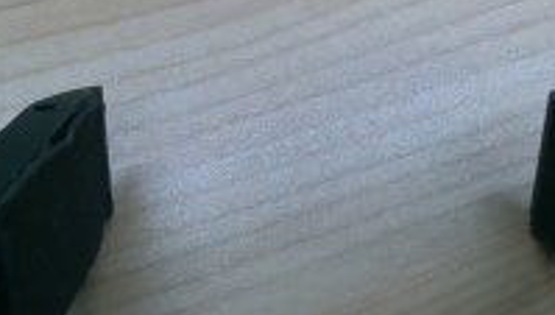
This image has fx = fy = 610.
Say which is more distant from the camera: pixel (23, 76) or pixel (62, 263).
pixel (23, 76)
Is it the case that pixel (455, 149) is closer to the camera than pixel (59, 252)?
no
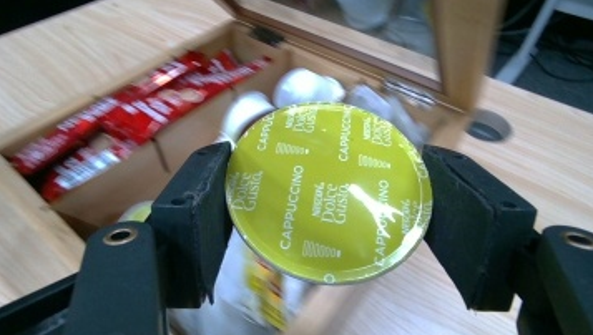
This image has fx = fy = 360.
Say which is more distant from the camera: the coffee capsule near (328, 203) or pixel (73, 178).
pixel (73, 178)
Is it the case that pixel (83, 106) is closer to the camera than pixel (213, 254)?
no
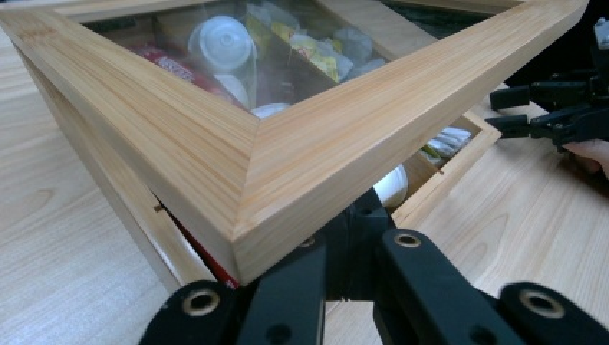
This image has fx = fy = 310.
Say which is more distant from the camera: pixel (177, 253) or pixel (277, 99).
pixel (277, 99)
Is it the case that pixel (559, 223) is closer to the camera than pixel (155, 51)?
no
